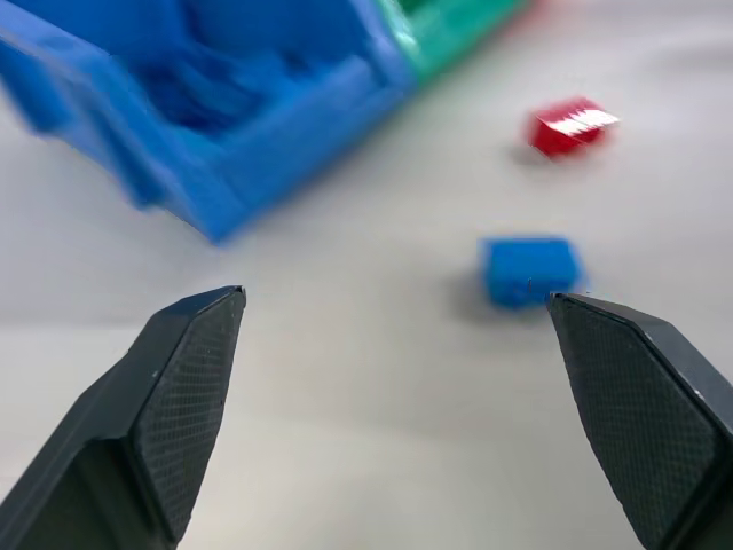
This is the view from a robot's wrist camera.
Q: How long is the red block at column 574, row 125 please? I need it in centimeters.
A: about 3.9 centimeters
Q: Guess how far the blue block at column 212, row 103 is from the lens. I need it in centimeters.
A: about 23.0 centimeters
